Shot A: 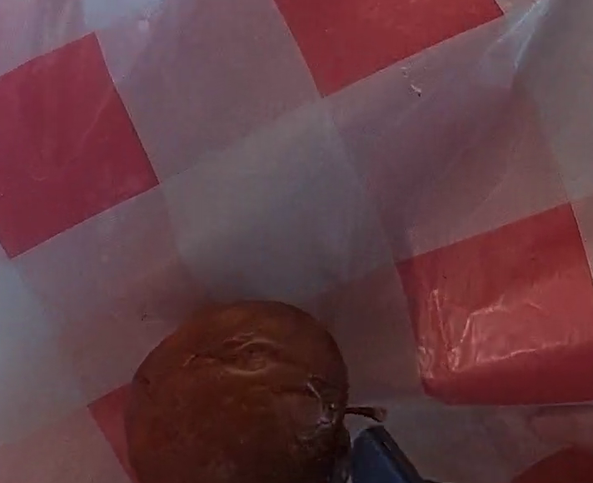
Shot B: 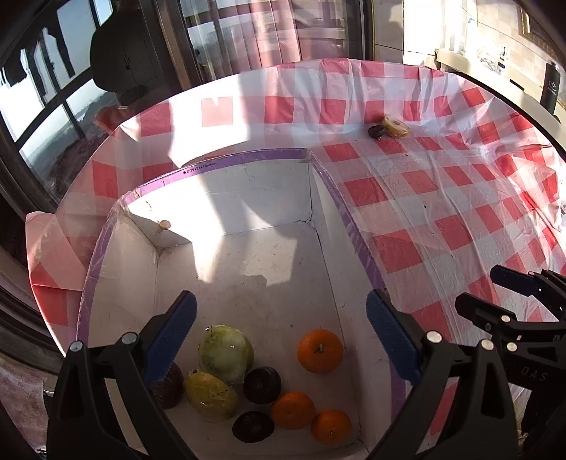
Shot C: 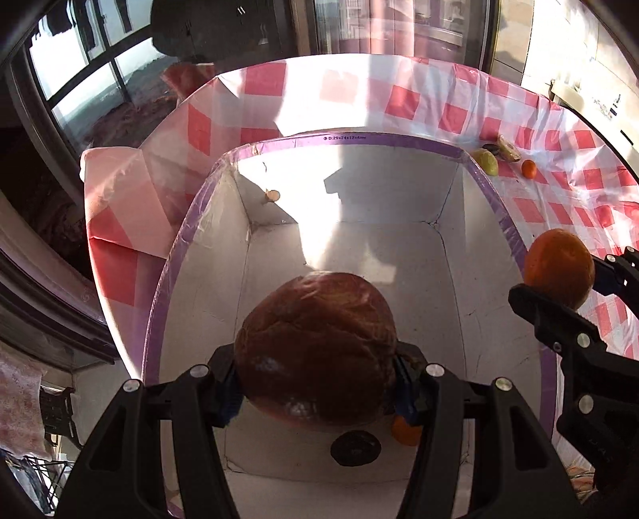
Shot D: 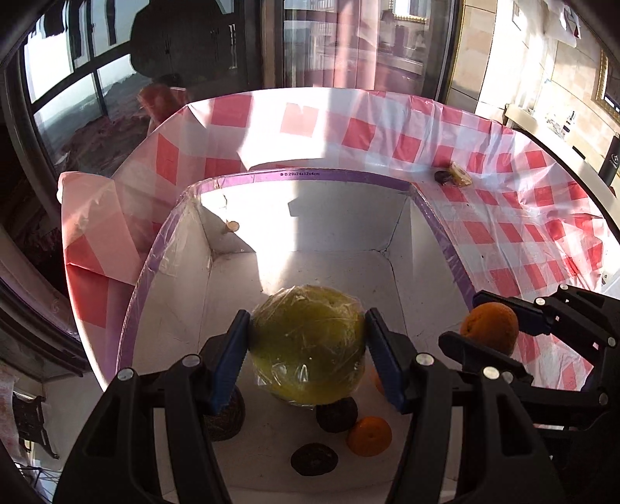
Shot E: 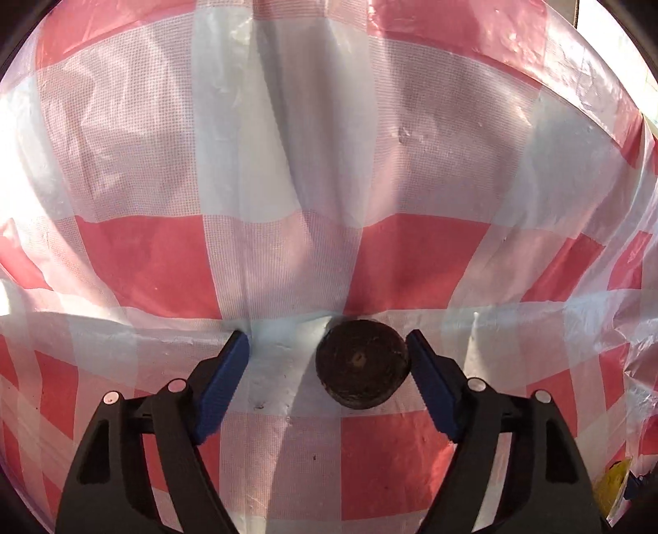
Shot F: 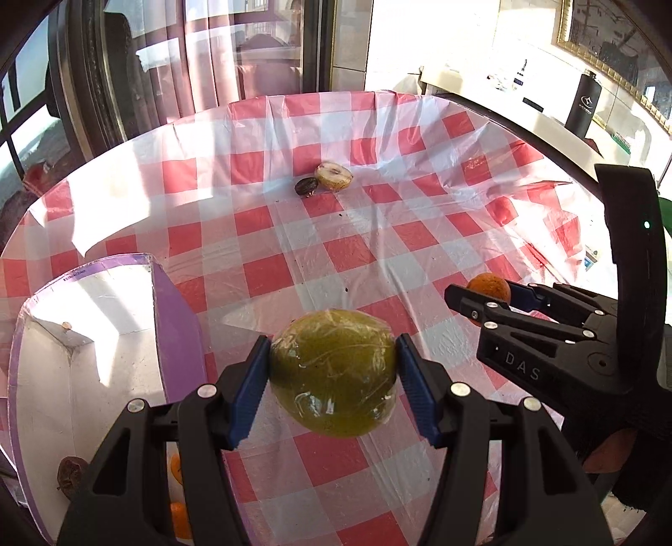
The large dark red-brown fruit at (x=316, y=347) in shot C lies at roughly 2.6in from the camera.
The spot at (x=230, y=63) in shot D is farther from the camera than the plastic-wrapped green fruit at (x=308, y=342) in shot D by 10.7in.
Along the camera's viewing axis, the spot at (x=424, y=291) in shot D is 9.0in out.
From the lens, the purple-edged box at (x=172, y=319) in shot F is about 7.2in away.
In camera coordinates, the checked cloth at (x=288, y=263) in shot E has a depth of 3.3in.
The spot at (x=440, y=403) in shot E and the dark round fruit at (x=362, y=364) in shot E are 1.4in apart.
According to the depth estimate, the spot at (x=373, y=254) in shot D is 12.5in from the camera.
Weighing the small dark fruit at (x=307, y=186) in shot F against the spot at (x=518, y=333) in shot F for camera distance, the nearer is the spot at (x=518, y=333) in shot F.
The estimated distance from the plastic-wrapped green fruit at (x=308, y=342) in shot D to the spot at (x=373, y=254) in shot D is 9.6in.
